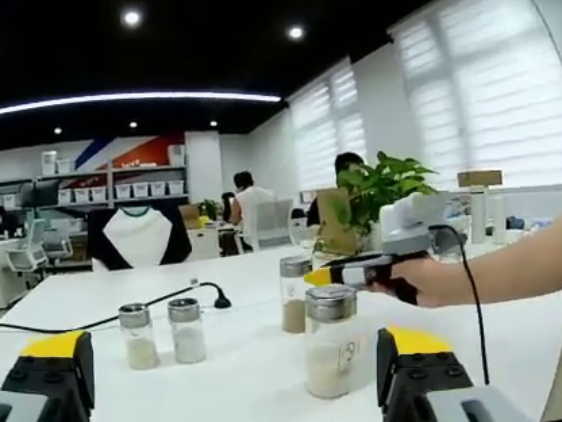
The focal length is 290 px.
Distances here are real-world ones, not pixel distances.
est. distance the spot at (60,241) to the spot at (465,248) = 4.39 metres
the spot at (170,77) distance from the spot at (20,148) = 3.39 metres
the spot at (81,236) depth (from camera) = 3.66 metres
depth of the spot at (177,287) = 0.74 metres
the spot at (60,241) depth estimate = 3.11 metres
which farther the spot at (20,148) or the spot at (96,378) = the spot at (20,148)
the spot at (170,77) depth = 3.41 metres
3D dist the spot at (177,287) to the spot at (96,378) = 0.48 metres
